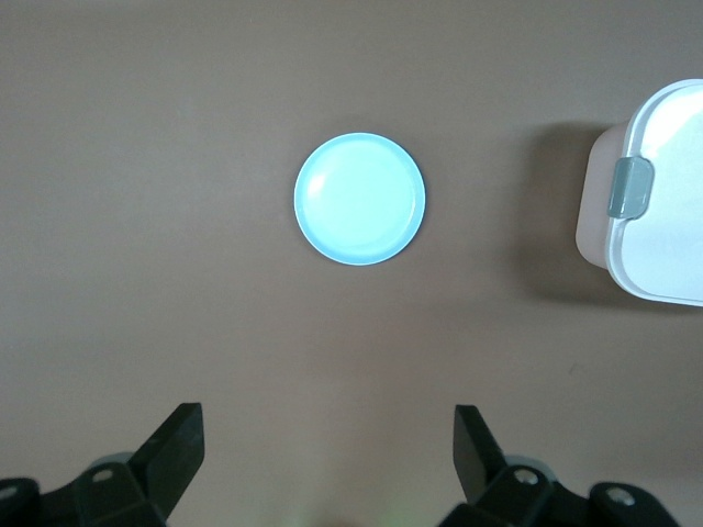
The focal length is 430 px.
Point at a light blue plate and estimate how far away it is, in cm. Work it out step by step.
Pixel: (359, 189)
Edges: (359, 133), (359, 265)
Size in pixels = 265 - 133 = 132 px
Actual size ≈ 18.6 cm
Distance = focal length · actual size / size in pixels = 430 · 18.6 / 132 = 60.6 cm
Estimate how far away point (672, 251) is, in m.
0.465
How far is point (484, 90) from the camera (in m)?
0.594
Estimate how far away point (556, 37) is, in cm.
58.1
